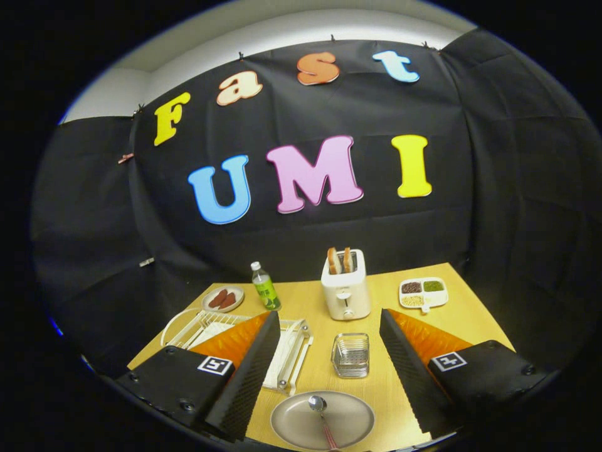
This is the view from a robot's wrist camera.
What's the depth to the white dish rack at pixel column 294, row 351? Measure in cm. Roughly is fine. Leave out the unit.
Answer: 39
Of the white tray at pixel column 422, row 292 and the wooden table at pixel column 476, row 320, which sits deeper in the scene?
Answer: white tray
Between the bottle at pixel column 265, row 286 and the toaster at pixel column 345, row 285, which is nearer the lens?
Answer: toaster
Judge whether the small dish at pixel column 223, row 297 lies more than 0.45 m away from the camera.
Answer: Yes.
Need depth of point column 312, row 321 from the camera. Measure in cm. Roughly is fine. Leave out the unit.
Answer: 57
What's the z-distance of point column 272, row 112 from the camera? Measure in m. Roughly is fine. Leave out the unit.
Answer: 0.74
